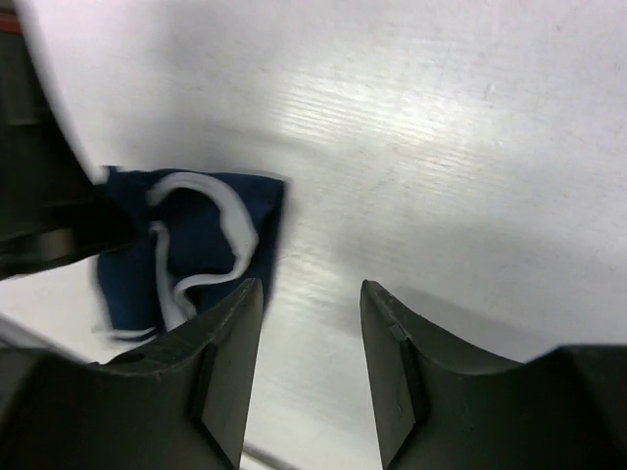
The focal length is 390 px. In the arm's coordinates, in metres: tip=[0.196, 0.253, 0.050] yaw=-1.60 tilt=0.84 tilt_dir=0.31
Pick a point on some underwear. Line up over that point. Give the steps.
Underwear: at (196, 244)
Going straight down, the gripper lands at: (338, 263)
Gap right in the picture: about -0.075 m
Gap up in the picture: about 0.008 m
Picture right, in the arm's axes = (cos(yaw), sin(yaw)) = (cos(-1.60), sin(-1.60)) = (-0.029, -1.000)
Picture up, in the arm's axes = (-sin(yaw), cos(yaw)) = (1.000, -0.029)
Move = gap right * picture right + gap up * picture up = -0.075 * (-0.029, -1.000) + 0.008 * (1.000, -0.029) = (0.010, 0.075) m
Target = tip + move = (0.196, 0.253) + (0.010, 0.075) = (0.206, 0.328) m
Length of the move = sqrt(0.010^2 + 0.075^2) = 0.076 m
Lined up before moving (within 0.02 m)? 0.076 >= 0.02, so no
